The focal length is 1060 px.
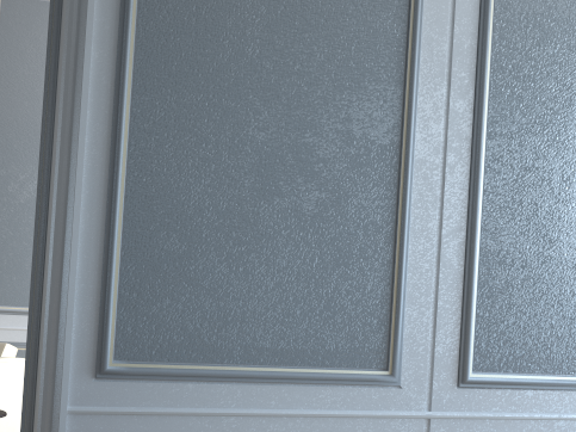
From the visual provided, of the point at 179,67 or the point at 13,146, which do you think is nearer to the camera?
the point at 179,67

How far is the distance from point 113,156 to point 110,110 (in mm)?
115

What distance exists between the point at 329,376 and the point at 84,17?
3.62ft

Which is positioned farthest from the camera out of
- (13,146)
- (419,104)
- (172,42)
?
(13,146)

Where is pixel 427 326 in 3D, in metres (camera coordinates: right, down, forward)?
(0.39, 0.31, 2.91)

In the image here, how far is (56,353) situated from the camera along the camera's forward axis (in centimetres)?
260

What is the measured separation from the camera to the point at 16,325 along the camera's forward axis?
6.09 meters

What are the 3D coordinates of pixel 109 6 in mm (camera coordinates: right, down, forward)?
(-438, -514, 2668)

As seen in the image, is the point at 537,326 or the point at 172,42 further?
the point at 537,326

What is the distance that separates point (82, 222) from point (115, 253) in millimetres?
107

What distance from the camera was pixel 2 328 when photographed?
19.9 feet

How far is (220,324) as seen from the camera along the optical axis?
2.72 metres

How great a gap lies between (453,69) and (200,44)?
724mm

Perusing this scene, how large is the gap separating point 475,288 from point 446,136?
43 cm

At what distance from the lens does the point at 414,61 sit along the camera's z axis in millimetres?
2912

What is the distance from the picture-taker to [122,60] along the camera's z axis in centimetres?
266

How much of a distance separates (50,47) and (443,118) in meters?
1.07

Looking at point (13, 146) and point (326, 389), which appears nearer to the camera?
point (326, 389)

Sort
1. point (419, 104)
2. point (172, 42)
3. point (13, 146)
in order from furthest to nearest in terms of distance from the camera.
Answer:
point (13, 146) → point (419, 104) → point (172, 42)

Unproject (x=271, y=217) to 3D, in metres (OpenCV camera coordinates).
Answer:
(-0.04, 0.01, 2.78)

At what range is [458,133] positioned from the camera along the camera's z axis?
296cm

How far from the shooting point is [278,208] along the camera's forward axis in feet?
9.14

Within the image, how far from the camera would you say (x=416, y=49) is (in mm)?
2916
